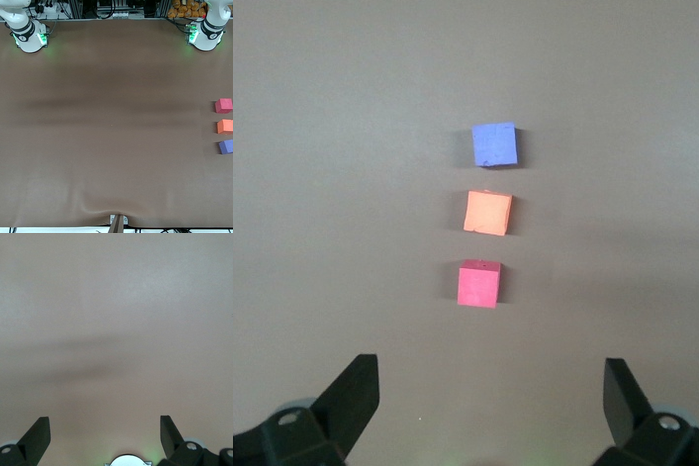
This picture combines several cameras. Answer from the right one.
1. How far to the side of the end effector does the pinkish-red cube at (479,284) lie?
0.048 m to the left
2. How far must I translate sideways so my jaws align with the orange block at (488,212)?
0.031 m to the left
3. To have my jaws aim straight at the orange block at (488,212), which way in my camera view: up or down?
up
